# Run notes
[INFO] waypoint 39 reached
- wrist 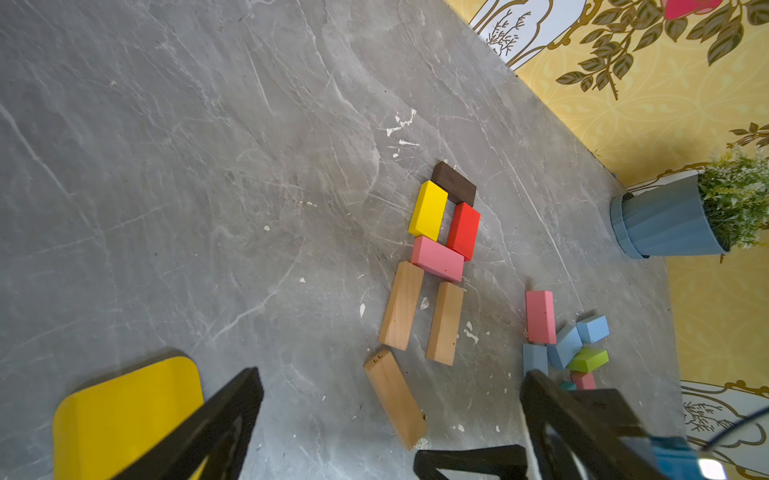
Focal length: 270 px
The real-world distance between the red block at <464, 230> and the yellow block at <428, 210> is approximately 2 inches.
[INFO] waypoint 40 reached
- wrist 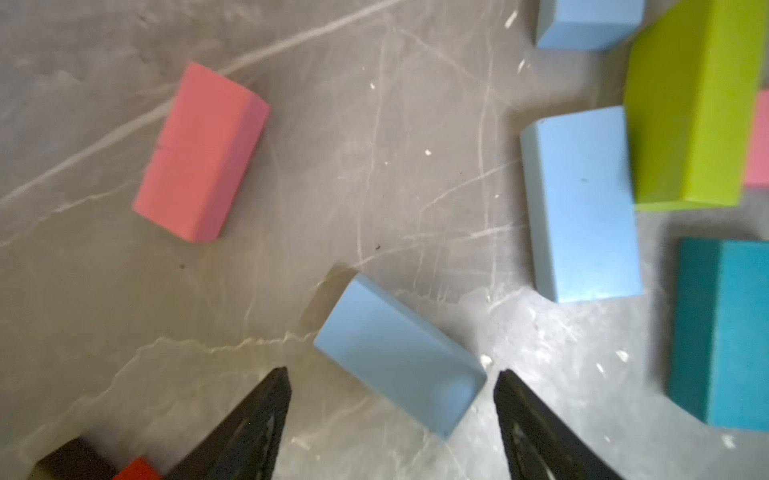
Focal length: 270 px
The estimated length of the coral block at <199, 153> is 2 inches.
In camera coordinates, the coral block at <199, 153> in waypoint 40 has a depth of 4 inches.
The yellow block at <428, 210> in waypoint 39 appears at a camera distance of 12 inches.
